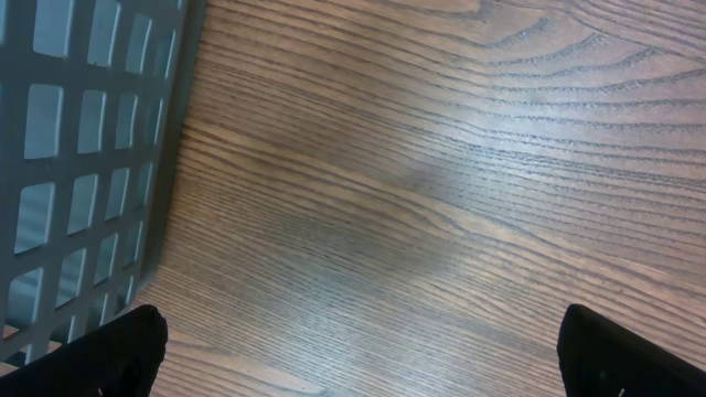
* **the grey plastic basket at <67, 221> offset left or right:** Left: 11.8 cm
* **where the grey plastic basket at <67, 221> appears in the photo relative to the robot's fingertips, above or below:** Above
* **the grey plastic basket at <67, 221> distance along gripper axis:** 5.7 cm
